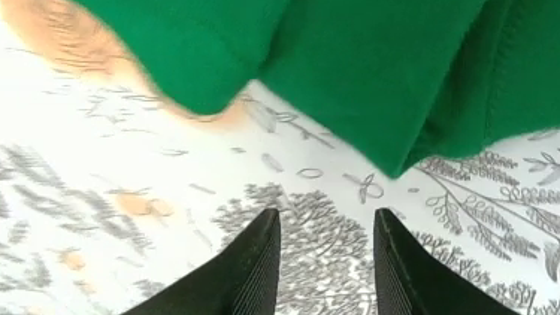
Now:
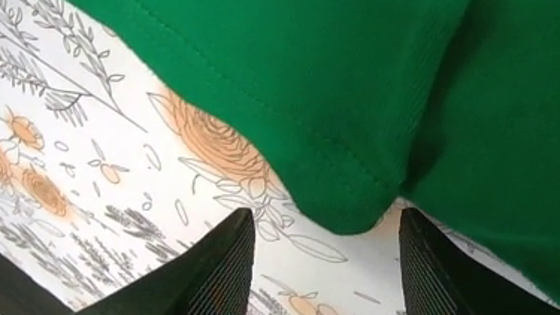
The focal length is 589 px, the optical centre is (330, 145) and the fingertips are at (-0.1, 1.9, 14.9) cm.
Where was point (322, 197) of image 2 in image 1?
[185, 84]
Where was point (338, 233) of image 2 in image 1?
[191, 119]
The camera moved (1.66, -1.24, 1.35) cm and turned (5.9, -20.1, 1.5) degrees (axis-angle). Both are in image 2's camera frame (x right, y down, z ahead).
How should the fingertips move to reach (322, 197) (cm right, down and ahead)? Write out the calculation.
Match in image 1: (185, 84)
Lens distortion: small
Corrected for the turn = (185, 84) rotated by (-5.9, 20.1, -1.5) degrees = (394, 147)
Disparity in x = 394 - 322 = 72 px
Pixels from centre = 394 - 330 = 64 px
Depth = (focal length · move right - pixels from centre · move ahead) / disparity = (589 · 1.66 - 64 · 1.35) / 72 = (977.74 - 86.4) / 72 = 891.34 / 72 = 12.4 cm
Right of the camera = (x - centre x) · depth / focal length = (322 - 330) · 12.4 / 589 = -0.2 cm
Down from the camera = (y - centre y) · depth / focal length = (197 - 145) · 12.4 / 589 = 1.1 cm
Offset = (right, down, depth) - fingertips = (-0.2, 1.1, 12.4) - (-0.1, 1.9, 14.9) = (-0.1, -0.8, -2.5) cm
Between the fingers? no
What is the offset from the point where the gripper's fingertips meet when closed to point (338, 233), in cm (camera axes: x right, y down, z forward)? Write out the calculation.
Match in image 1: (191, 119)
Lens distortion: small
Corrected for the turn = (191, 119) rotated by (-5.9, 20.1, -1.5) degrees = (401, 181)
Disparity in x = 401 - 338 = 63 px
Pixels from centre = 401 - 330 = 71 px
Depth = (focal length · move right - pixels from centre · move ahead) / disparity = (589 · 1.66 - 71 · 1.35) / 63 = (977.74 - 95.85) / 63 = 881.89 / 63 = 14.0 cm
Right of the camera = (x - centre x) · depth / focal length = (338 - 330) · 14.0 / 589 = 0.2 cm
Down from the camera = (y - centre y) · depth / focal length = (233 - 145) · 14.0 / 589 = 2.1 cm
Offset = (right, down, depth) - fingertips = (0.2, 2.1, 14.0) - (-0.1, 1.9, 14.9) = (0.3, 0.2, -0.9) cm
Between the fingers? yes
